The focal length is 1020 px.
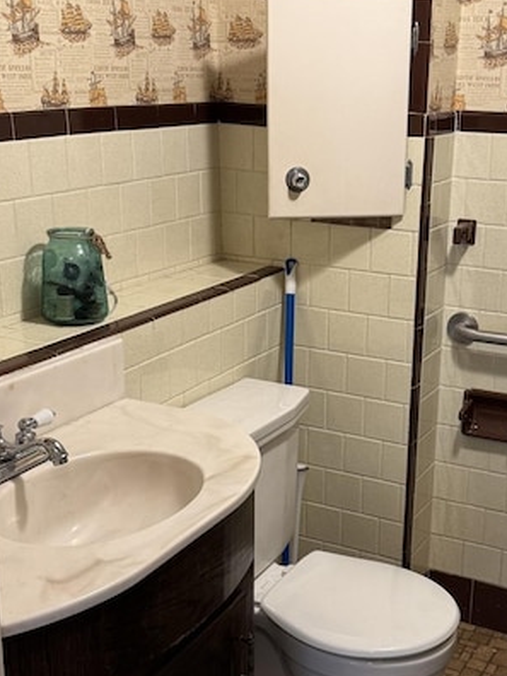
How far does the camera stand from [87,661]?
1483 mm

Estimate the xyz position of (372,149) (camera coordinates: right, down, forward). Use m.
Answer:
(0.29, -0.46, 2.51)

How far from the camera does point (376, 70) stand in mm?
2467

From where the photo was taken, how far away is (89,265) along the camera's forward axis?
2208mm

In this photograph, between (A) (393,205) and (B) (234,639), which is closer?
(B) (234,639)

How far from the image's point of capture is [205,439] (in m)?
1.96

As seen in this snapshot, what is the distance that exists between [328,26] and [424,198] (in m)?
0.51

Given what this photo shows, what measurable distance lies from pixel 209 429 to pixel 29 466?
0.35m

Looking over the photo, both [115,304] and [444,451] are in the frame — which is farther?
[444,451]

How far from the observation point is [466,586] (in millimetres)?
3027

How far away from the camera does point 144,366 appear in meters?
2.29

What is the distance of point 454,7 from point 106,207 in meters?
1.04

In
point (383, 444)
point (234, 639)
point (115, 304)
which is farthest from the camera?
point (383, 444)

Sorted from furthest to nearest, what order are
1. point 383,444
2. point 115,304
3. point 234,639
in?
point 383,444, point 115,304, point 234,639

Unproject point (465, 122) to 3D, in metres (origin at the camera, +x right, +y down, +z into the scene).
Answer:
(0.57, -0.58, 2.74)

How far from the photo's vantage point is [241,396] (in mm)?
2511

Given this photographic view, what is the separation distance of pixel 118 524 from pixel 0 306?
55 centimetres

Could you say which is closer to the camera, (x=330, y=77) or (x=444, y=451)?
(x=330, y=77)

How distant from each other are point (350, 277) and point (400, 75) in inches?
21.7

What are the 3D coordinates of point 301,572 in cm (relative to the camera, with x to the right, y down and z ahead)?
(12, 56, 242)

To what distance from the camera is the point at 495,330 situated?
2815 mm

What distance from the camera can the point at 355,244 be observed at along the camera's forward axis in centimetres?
272

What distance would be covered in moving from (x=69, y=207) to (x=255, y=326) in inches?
24.4
